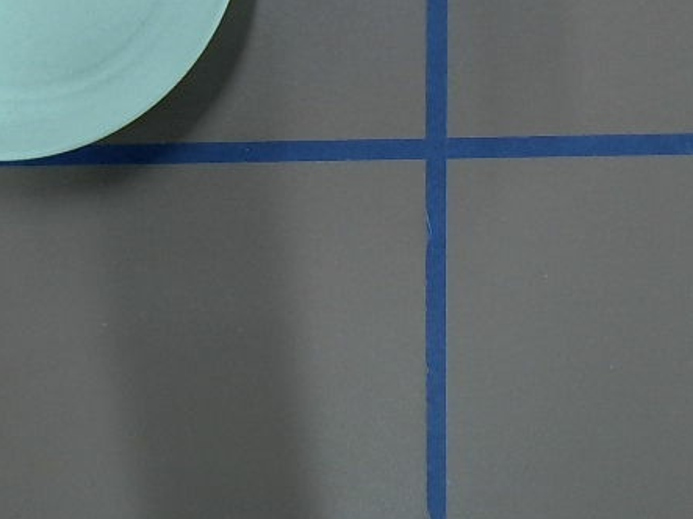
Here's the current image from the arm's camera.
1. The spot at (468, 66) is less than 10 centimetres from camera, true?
no
